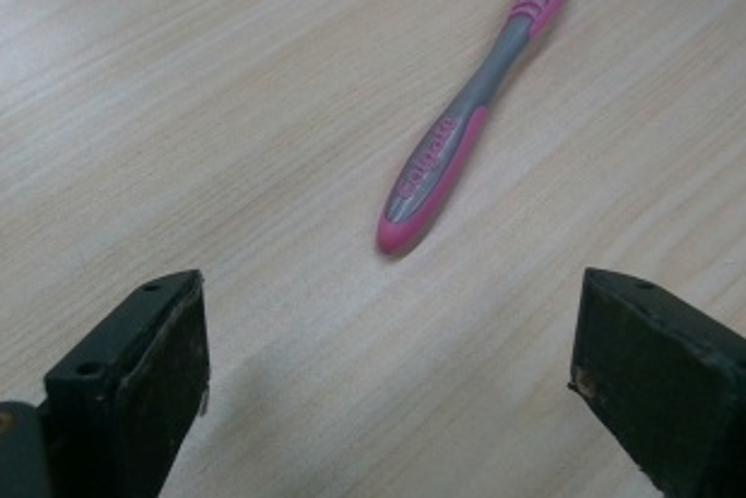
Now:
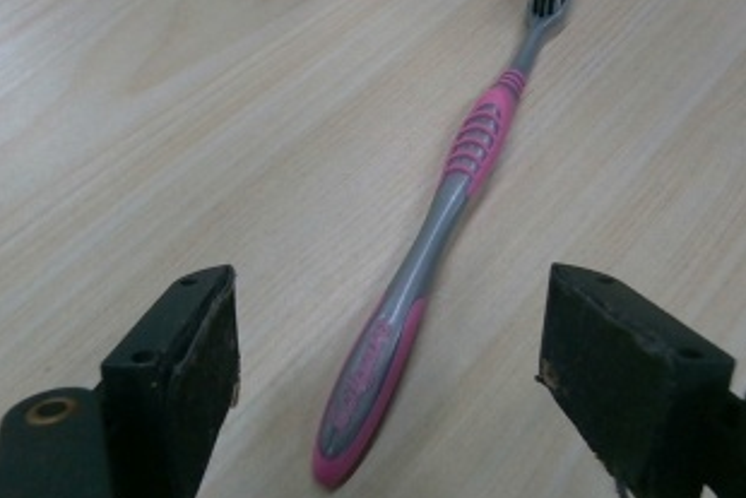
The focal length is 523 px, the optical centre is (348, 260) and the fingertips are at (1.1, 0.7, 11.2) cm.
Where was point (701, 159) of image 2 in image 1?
out of view
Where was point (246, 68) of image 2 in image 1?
out of view
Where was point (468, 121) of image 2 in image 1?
out of view
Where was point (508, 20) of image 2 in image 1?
out of view
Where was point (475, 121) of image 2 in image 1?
out of view
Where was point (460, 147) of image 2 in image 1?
out of view
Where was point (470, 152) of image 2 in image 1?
[535, 0]
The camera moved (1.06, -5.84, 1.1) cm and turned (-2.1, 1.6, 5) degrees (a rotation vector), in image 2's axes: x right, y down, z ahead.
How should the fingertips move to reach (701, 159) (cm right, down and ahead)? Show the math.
Same point in image 1: out of view, so can't triangulate
Depth by eye ~ 15.4 cm
Right of the camera = (x - centre x) * depth / focal length = (701 - 348) * 15.4 / 523 = 10.4 cm
Down from the camera = (y - centre y) * depth / focal length = (159 - 260) * 15.4 / 523 = -3.0 cm
From the fingertips = (right, down, depth) - fingertips = (10.4, -3.0, 15.4) - (1.1, 0.7, 11.2) = (9.3, -3.7, 4.2) cm
Between the fingers? no
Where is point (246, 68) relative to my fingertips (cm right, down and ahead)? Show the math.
Same point in image 1: out of view, so can't triangulate
Depth by eye ~ 16.9 cm
Right of the camera = (x - centre x) * depth / focal length = (246 - 348) * 16.9 / 523 = -3.3 cm
Down from the camera = (y - centre y) * depth / focal length = (68 - 260) * 16.9 / 523 = -6.2 cm
From the fingertips = (right, down, depth) - fingertips = (-3.3, -6.2, 16.9) - (1.1, 0.7, 11.2) = (-4.4, -6.9, 5.7) cm
Between the fingers? no
